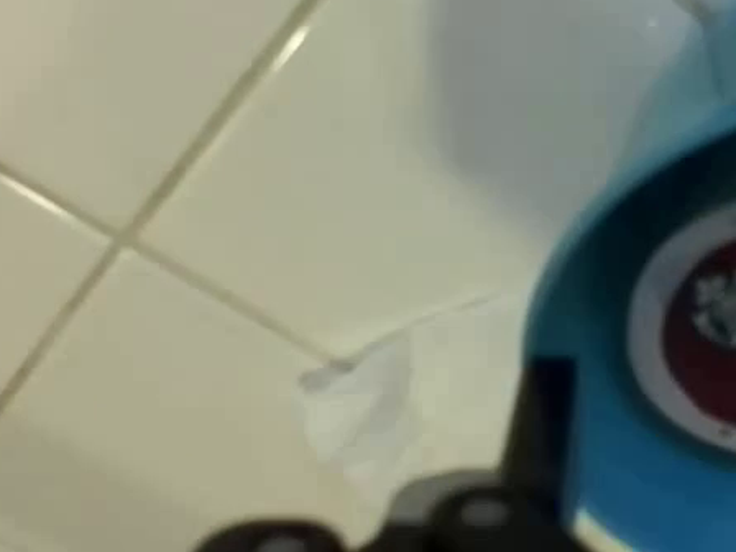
true distance point (79, 317) to point (299, 197) (inches) = 2.4
closest between point (79, 317) and point (63, 5) = point (63, 5)
point (306, 398) depth estimate (inches) = 10.5
front-most of point (150, 493), point (299, 197) = point (299, 197)
closer one (point (225, 404), point (500, 503)) = point (500, 503)
